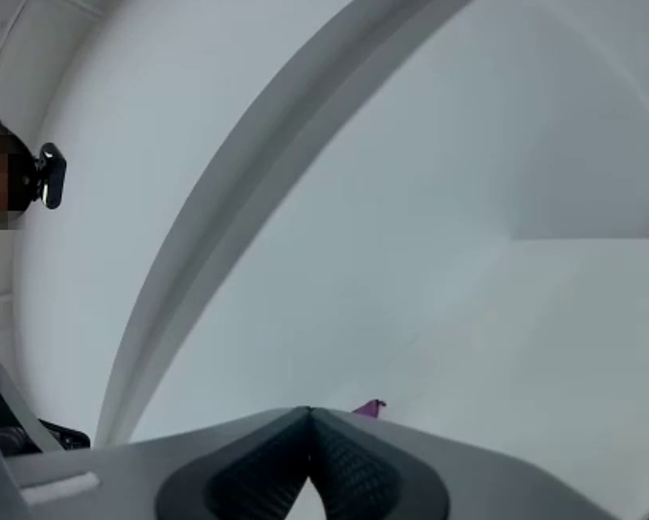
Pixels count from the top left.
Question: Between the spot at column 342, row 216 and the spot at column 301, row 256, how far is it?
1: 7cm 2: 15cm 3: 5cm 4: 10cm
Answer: 2

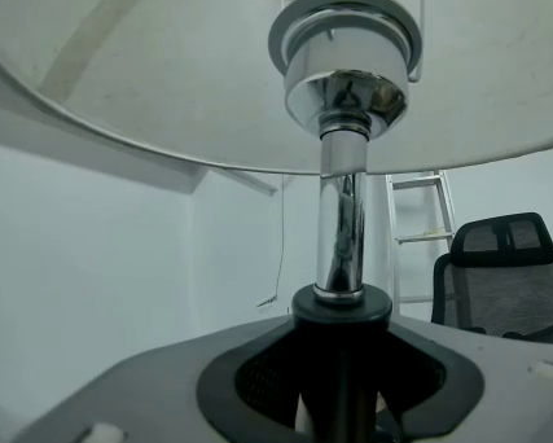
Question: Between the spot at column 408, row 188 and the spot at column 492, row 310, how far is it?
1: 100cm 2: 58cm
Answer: 1

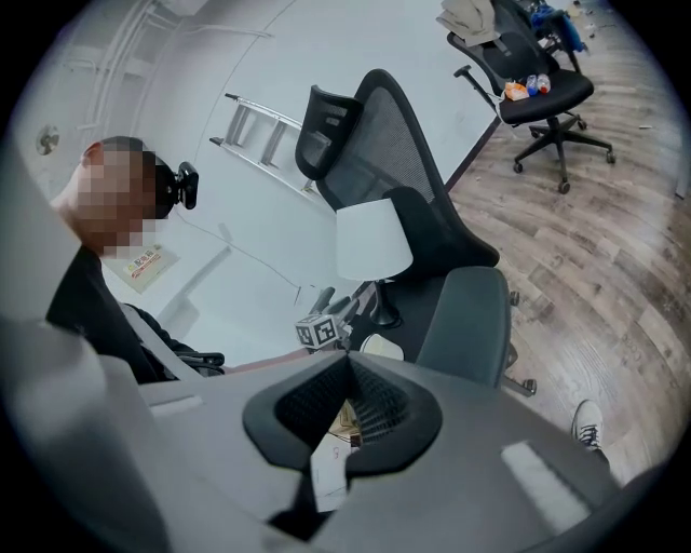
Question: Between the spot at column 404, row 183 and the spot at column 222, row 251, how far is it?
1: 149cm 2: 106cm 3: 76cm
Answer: 1

